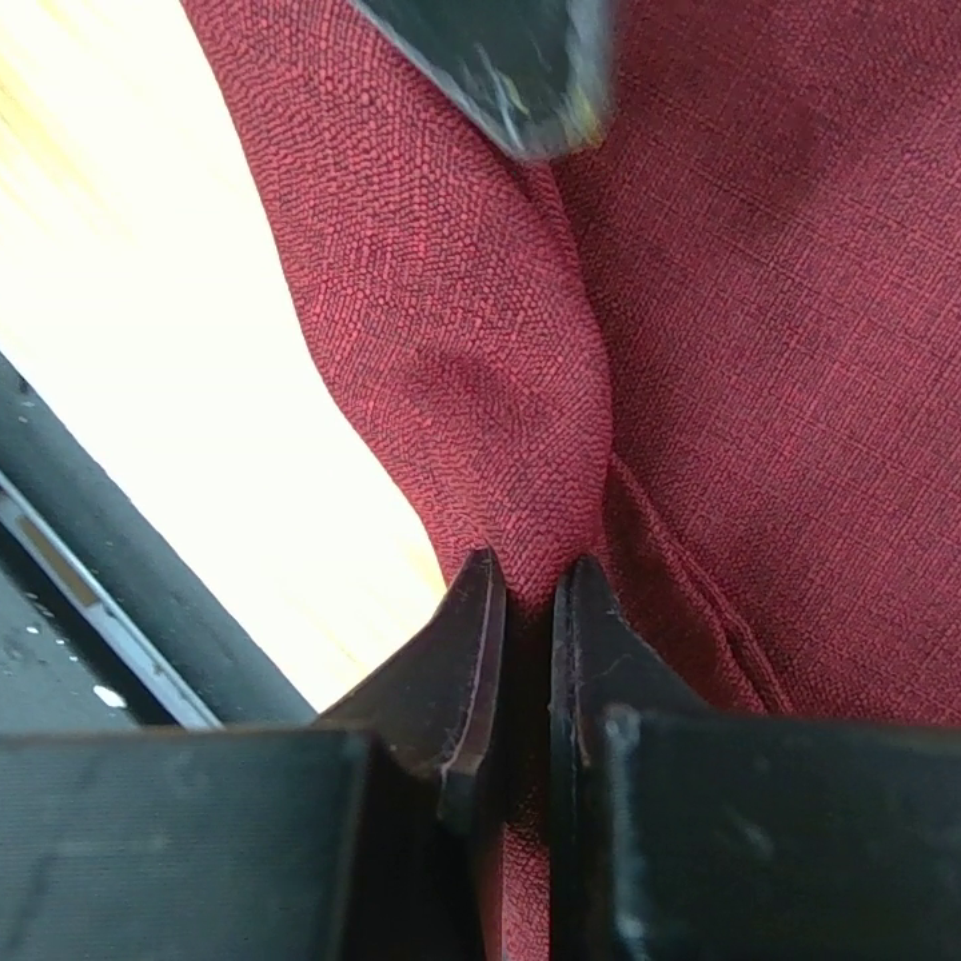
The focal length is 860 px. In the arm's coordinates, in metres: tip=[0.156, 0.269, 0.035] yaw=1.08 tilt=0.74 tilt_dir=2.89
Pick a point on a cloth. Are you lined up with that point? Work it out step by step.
Cloth: pixel (902, 351)
Going straight down, the gripper lands at: (550, 544)
Gap right in the image ≈ 0.064 m
Gap up in the image ≈ 0.038 m
Image right, in the arm's axes = (cos(yaw), sin(yaw)) = (cos(1.08), sin(1.08)) = (0.471, 0.882)
Image up, in the arm's axes = (-sin(yaw), cos(yaw)) = (-0.882, 0.471)
Move = gap right × image right + gap up × image up = 0.064 × (0.471, 0.882) + 0.038 × (-0.882, 0.471) = (-0.003, 0.074) m
Goal = tip + move = (0.156, 0.269) + (-0.003, 0.074) = (0.153, 0.343) m
Length of the move = √((-0.003)² + 0.074²) = 0.074 m
Lined up (within 0.02 m)? 0.074 ≥ 0.02, so no
